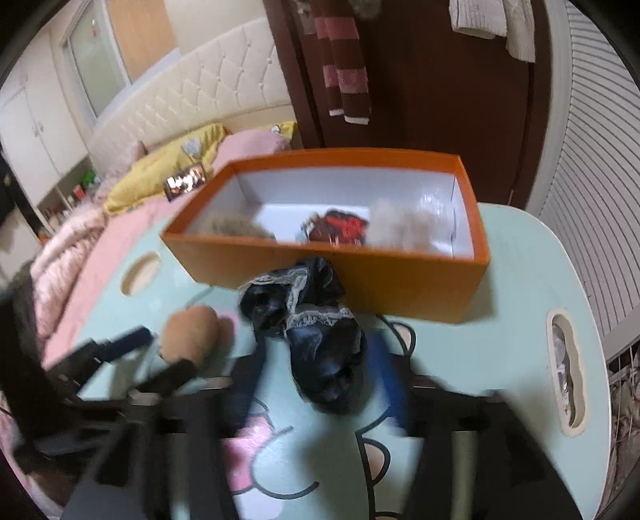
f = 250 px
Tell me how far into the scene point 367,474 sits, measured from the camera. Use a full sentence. Measured from the camera, point 367,474 is 102 millimeters away.
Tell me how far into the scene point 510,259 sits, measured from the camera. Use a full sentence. Measured from the camera, point 510,259 is 176 millimeters away.
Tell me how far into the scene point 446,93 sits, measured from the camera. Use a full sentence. Measured from the camera, point 446,93 is 481 millimeters away.
